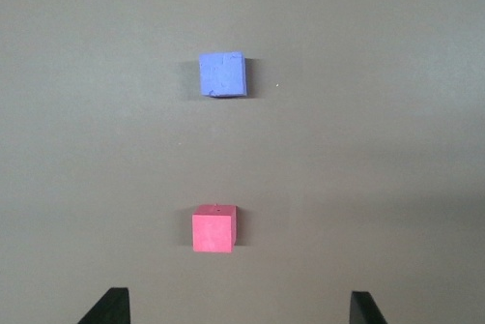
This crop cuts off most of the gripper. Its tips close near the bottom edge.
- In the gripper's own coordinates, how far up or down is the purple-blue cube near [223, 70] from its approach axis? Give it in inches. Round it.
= 7 up
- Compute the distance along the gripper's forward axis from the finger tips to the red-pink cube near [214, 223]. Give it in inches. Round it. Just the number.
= 16
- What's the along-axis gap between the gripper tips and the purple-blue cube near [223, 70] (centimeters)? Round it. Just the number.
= 39
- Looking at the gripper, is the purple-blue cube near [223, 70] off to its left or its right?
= left
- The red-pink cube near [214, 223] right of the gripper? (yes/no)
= No
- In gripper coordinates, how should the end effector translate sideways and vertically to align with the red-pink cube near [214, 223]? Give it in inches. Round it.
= 3 left, then 2 down
